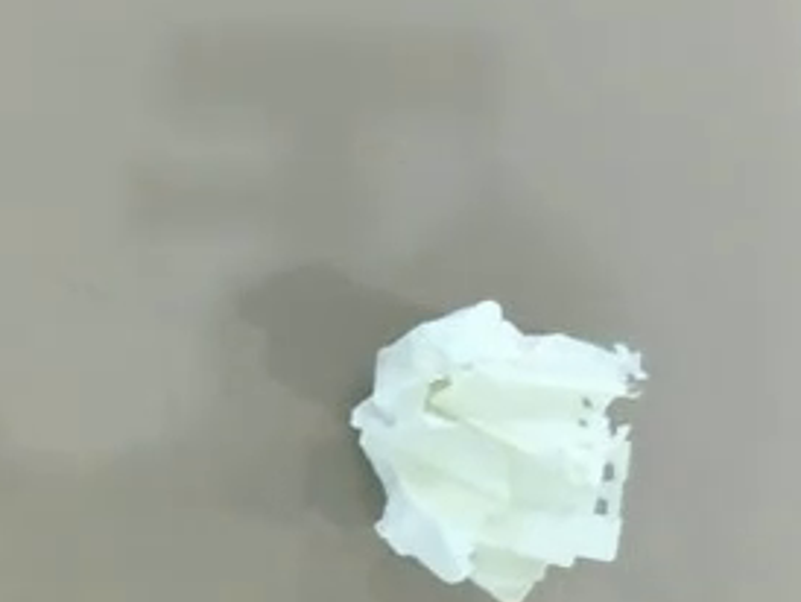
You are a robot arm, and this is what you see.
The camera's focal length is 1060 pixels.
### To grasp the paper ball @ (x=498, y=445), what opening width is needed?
I'd put it at 2.6 inches.

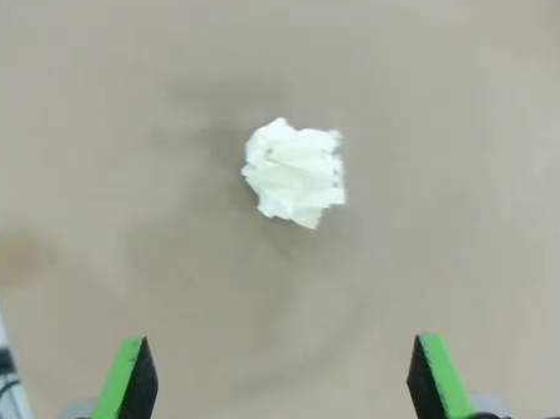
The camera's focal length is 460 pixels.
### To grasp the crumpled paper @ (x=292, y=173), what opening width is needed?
I'd put it at 2.7 inches.

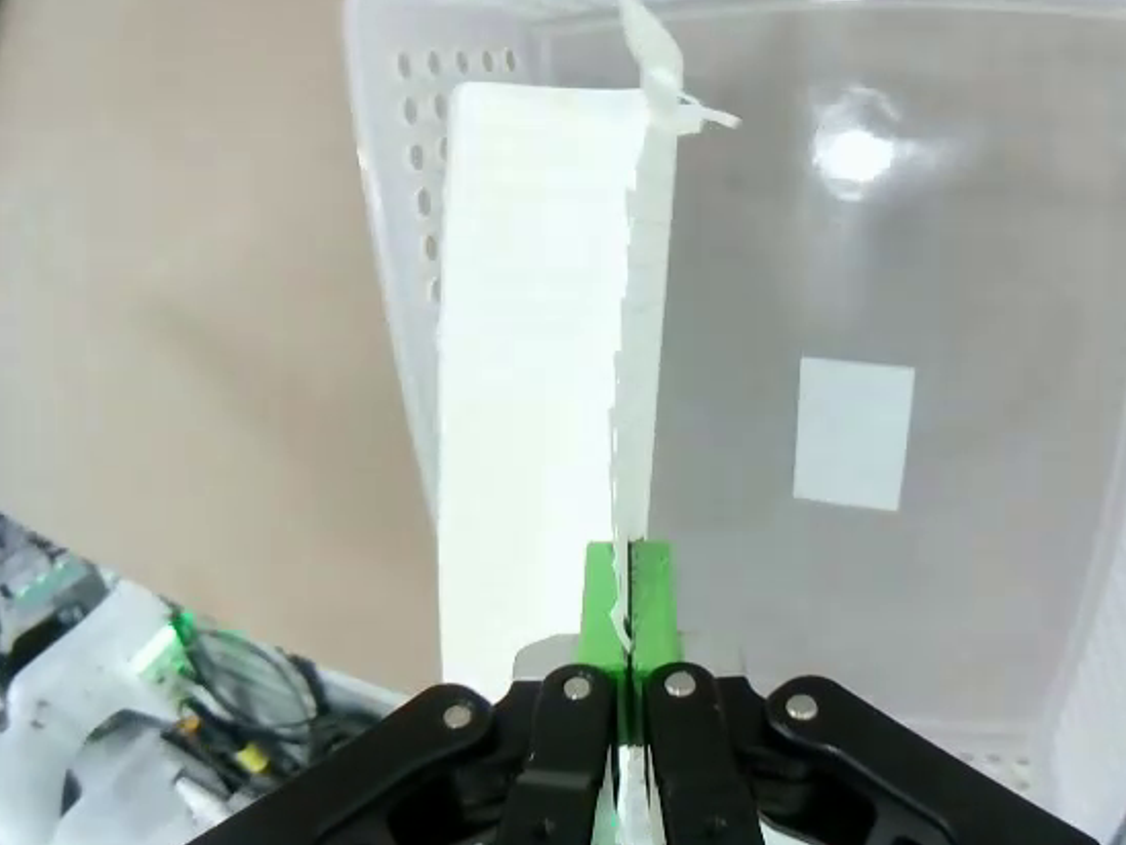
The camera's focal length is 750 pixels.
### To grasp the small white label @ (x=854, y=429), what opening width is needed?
I'd put it at 1.4 inches.

